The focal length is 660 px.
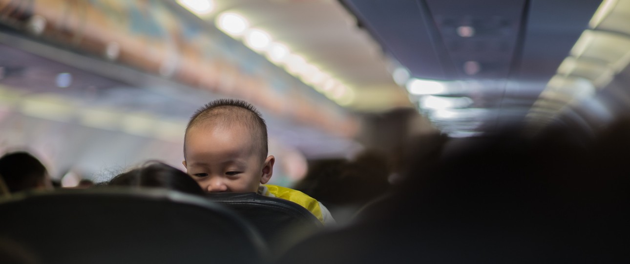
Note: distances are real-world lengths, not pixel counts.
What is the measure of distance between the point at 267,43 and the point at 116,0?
3.99m

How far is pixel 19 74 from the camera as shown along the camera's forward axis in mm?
7047

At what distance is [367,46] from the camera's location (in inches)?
467

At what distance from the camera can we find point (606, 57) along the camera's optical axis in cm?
780

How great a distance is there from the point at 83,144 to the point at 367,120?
1195cm

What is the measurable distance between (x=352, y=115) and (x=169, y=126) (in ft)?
24.4

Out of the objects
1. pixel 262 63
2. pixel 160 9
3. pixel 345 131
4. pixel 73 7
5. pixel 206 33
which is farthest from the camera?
pixel 345 131

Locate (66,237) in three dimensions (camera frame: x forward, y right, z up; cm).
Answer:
(85, -32, -14)

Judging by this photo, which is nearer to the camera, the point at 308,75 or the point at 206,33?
the point at 206,33

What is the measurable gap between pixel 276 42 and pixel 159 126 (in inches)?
155

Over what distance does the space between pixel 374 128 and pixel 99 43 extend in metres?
17.7

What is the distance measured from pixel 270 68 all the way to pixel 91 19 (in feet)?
19.4

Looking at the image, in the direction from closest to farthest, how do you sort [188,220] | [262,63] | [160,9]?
1. [188,220]
2. [160,9]
3. [262,63]

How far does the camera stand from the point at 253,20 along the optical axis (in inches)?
337

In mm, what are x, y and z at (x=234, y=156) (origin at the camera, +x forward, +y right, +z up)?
(1904, -233, -71)

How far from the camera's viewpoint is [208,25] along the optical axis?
8.33 metres

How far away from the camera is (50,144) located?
1003 centimetres

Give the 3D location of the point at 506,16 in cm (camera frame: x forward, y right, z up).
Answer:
(547, 158, 95)

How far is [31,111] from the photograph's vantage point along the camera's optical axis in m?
8.94

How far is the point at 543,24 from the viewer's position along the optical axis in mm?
5641

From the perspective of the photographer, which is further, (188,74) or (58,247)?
(188,74)

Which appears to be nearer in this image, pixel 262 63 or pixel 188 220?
pixel 188 220

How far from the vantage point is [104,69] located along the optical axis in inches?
275
